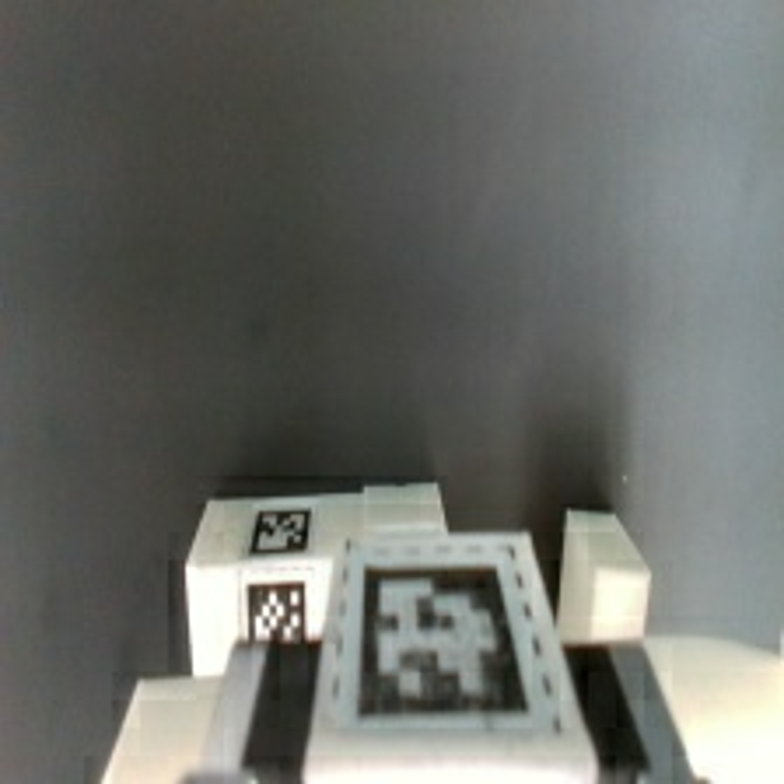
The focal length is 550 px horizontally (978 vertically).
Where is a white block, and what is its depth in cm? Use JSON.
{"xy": [607, 582], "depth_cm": 19.9}
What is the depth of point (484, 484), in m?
0.224
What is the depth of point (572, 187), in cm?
20.8
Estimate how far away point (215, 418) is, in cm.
21.3
